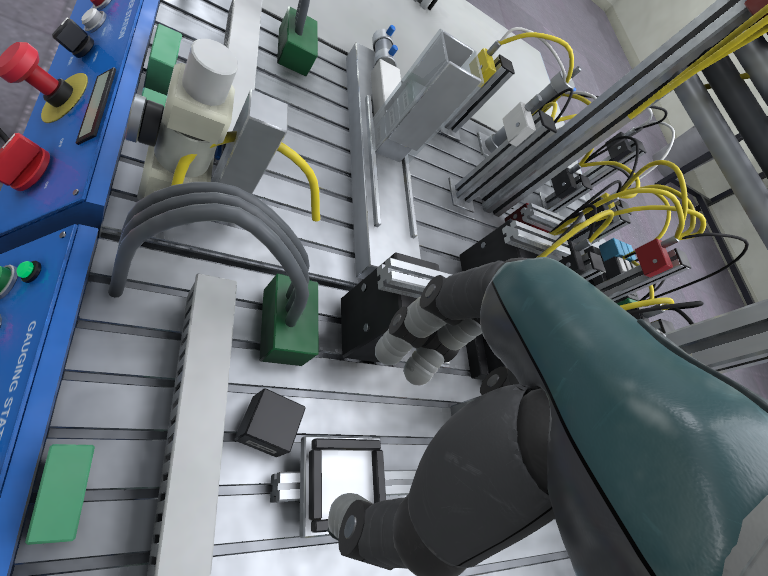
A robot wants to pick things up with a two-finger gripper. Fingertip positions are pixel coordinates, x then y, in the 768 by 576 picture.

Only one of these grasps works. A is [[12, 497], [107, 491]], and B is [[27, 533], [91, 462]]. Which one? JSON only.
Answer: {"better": "A", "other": "too_narrow"}

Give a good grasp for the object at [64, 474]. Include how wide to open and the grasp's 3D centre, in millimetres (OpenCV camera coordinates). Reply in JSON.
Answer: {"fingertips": [[14, 496], [104, 495]], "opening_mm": 45, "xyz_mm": [-195, 126, 270]}

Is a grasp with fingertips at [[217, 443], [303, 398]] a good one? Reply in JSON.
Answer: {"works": true}

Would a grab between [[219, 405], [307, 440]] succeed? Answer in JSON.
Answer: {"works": false, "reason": "blocked"}

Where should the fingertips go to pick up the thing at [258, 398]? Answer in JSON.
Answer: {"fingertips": [[256, 470], [275, 384]]}

